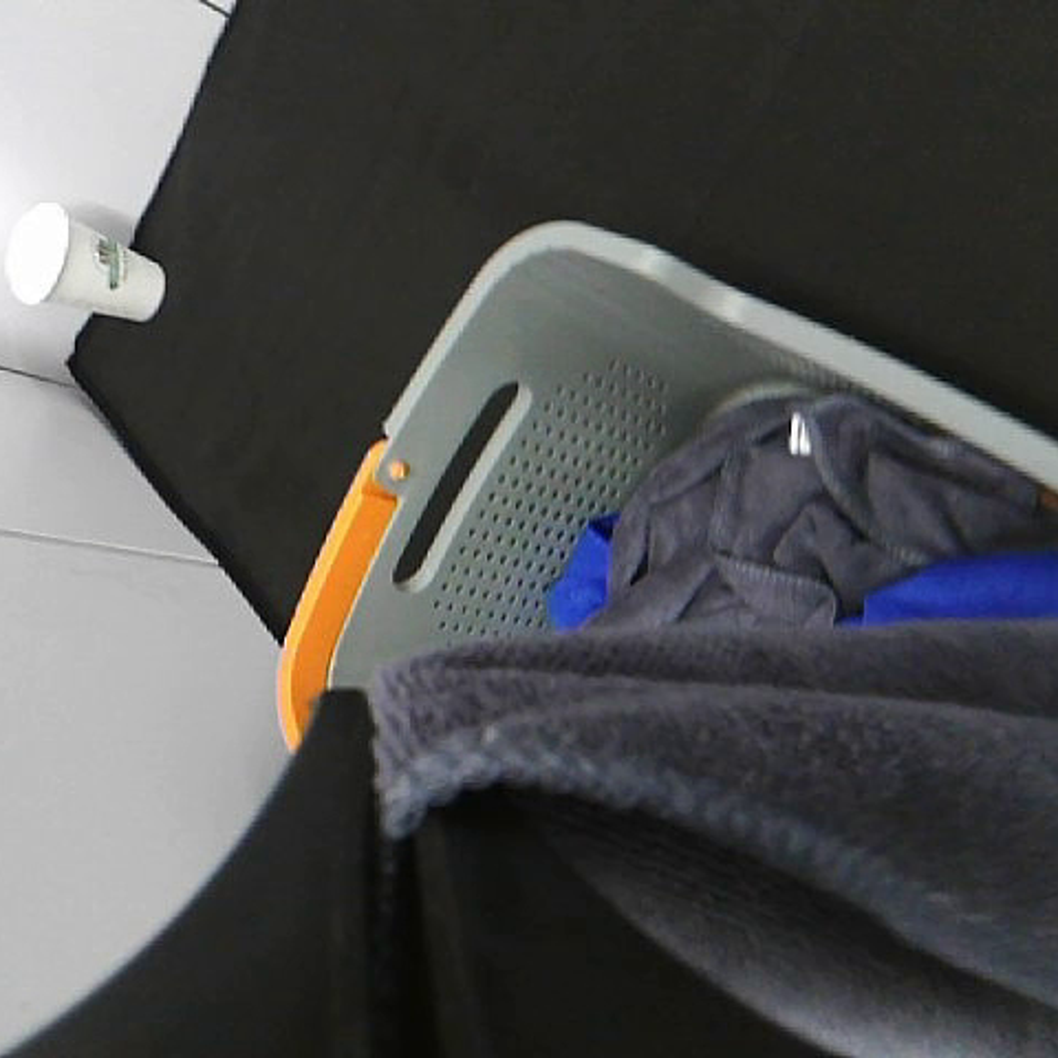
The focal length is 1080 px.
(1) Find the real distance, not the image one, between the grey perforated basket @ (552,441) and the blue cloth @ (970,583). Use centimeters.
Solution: About 18.1 centimeters.
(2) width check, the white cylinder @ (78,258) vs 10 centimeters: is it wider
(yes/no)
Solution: No.
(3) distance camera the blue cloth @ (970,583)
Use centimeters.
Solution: The depth is 41.9 centimeters.
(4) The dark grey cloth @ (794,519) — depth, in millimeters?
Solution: It's about 468 millimeters away.
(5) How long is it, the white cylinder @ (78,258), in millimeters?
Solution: Around 142 millimeters, longest side.
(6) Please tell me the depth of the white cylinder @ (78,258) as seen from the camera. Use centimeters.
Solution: Roughly 96.9 centimeters from the viewpoint.
